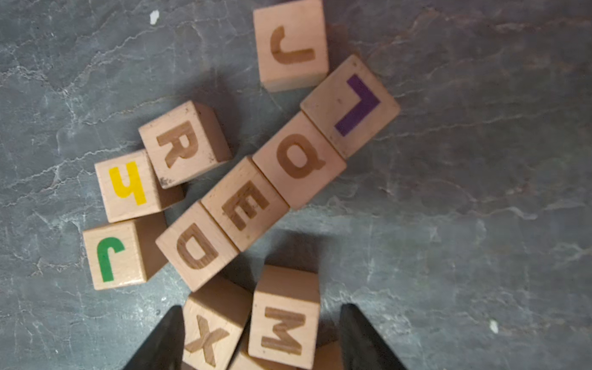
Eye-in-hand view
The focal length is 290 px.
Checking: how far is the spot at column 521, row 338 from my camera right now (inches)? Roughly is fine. 6
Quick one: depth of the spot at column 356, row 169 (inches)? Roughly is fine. 6
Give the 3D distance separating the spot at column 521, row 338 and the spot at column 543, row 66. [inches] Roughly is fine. 5
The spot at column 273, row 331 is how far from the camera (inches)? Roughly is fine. 5
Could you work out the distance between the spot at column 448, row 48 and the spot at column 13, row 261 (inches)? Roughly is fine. 11
